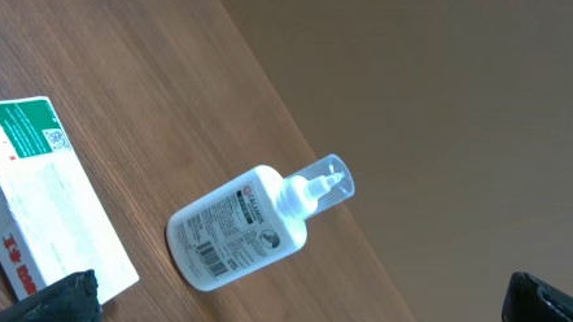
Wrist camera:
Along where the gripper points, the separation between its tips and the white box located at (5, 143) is 11.7 cm.
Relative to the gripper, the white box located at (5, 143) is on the left.
